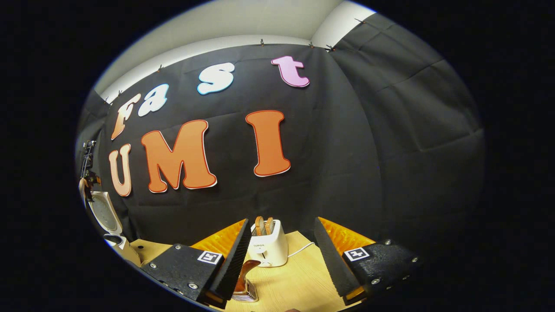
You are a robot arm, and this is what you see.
Question: Is the white toaster at pixel (268, 246) less than 17 cm from the camera? Reply YES or NO.
Answer: NO

Question: Distance of the spot at (193, 154) from the lens? Reply in plain English.
Answer: It's about 46.9 cm away.

Question: How far away from the viewer does the spot at (268, 226) sit? Reply in plain English.
Answer: 42.8 cm, roughly.

